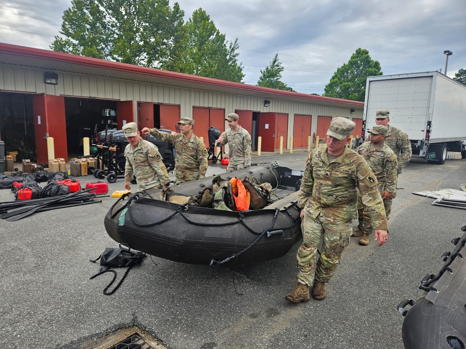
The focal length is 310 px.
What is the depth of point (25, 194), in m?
6.043
